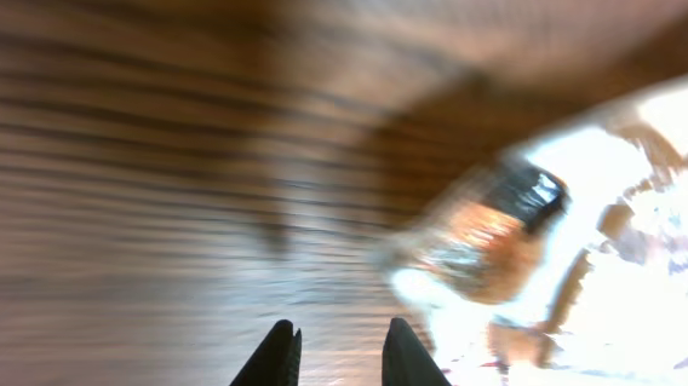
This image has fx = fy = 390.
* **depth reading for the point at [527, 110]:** 95 mm
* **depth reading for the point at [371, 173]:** 96 mm
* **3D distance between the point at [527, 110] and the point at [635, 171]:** 40 mm
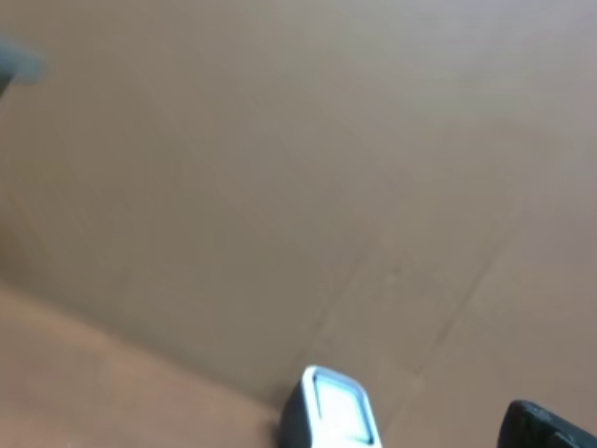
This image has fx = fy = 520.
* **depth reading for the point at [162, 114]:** 593 mm
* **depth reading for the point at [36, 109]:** 578 mm
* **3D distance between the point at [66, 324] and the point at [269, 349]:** 255 mm
